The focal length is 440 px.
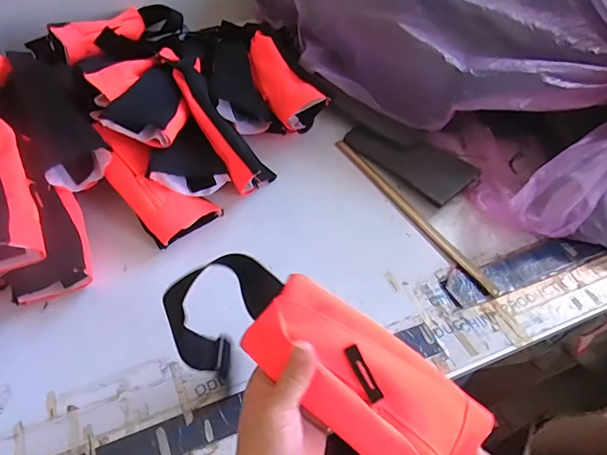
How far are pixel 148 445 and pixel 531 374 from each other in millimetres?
986

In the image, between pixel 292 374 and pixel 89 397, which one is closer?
pixel 292 374

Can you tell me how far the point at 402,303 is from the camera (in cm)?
56.6

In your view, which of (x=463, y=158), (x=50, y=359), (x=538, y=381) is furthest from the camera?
(x=538, y=381)

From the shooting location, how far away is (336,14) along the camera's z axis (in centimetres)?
73.5

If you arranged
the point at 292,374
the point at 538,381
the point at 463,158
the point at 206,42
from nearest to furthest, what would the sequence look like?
the point at 292,374 < the point at 463,158 < the point at 206,42 < the point at 538,381

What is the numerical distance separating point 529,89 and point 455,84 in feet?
0.312

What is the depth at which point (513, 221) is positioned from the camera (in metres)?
0.592

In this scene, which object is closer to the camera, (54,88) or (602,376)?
(54,88)

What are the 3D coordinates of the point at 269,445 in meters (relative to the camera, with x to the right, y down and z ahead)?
(-0.024, 0.153, 0.310)

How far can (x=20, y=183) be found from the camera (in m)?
0.525

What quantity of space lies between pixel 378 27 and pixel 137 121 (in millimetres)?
392

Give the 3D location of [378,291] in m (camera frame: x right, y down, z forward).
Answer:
(0.095, 0.081, 0.575)

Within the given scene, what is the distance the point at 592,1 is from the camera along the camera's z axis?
63.4cm

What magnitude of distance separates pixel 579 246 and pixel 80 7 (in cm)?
97.2

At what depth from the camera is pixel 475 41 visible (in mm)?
691

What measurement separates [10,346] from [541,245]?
69.0 centimetres

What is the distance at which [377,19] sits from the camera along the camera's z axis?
69.0 cm

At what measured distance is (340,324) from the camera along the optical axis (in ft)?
1.145

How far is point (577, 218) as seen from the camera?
60.2 centimetres

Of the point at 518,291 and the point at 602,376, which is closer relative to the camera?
the point at 518,291

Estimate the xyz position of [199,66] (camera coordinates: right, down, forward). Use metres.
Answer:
(-0.173, -0.266, 0.720)

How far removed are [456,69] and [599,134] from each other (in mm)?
206
